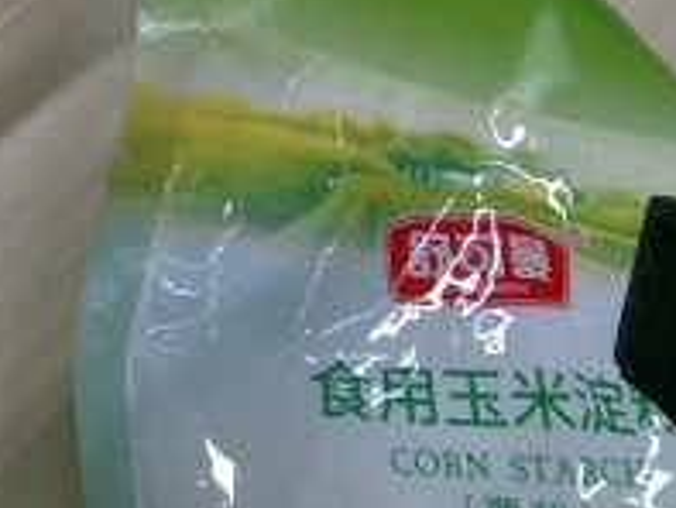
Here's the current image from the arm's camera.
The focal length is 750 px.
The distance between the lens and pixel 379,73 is 138 millimeters.
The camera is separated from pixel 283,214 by 133 millimeters.
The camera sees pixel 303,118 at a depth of 130 millimeters.
